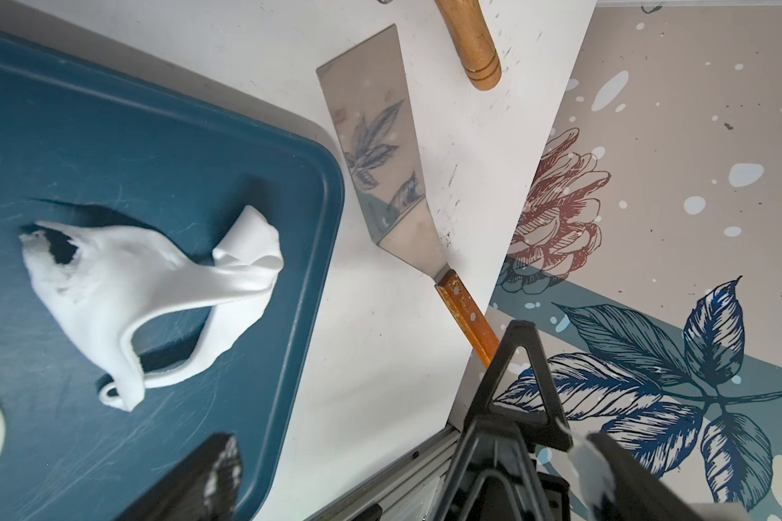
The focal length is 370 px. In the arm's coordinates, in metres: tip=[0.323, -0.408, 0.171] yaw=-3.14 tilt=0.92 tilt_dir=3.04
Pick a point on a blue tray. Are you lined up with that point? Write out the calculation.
Blue tray: pixel (36, 136)
Spot straight below the gripper: (172, 253)
Gap right in the image ~ -0.024 m
Gap up in the image ~ 0.055 m
Image right, in the arm's axes = (cos(yaw), sin(yaw)) = (cos(-3.14), sin(-3.14)) = (-1.000, -0.002)
Image up, in the arm's axes = (-sin(yaw), cos(yaw)) = (0.002, -1.000)
Move = gap right * image right + gap up * image up = -0.024 * (-1.000, -0.002) + 0.055 * (0.002, -1.000) = (0.024, -0.055) m
Goal = tip + move = (0.323, -0.408) + (0.024, -0.055) = (0.347, -0.463) m
Length of the move = sqrt(0.024**2 + (-0.055)**2) = 0.060 m
Lined up (within 0.02 m)? 0.060 >= 0.02, so no
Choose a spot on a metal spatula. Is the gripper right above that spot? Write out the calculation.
Metal spatula: pixel (364, 77)
Spot straight below the gripper: (172, 253)
Gap right in the image ~ 0.139 m
Gap up in the image ~ 0.053 m
Image right, in the arm's axes = (cos(yaw), sin(yaw)) = (cos(-3.14), sin(-3.14)) = (-1.000, -0.002)
Image up, in the arm's axes = (-sin(yaw), cos(yaw)) = (0.002, -1.000)
Move = gap right * image right + gap up * image up = 0.139 * (-1.000, -0.002) + 0.053 * (0.002, -1.000) = (-0.139, -0.053) m
Goal = tip + move = (0.323, -0.408) + (-0.139, -0.053) = (0.184, -0.461) m
Length of the move = sqrt((-0.139)**2 + (-0.053)**2) = 0.149 m
Lined up (within 0.02 m)? 0.149 >= 0.02, so no
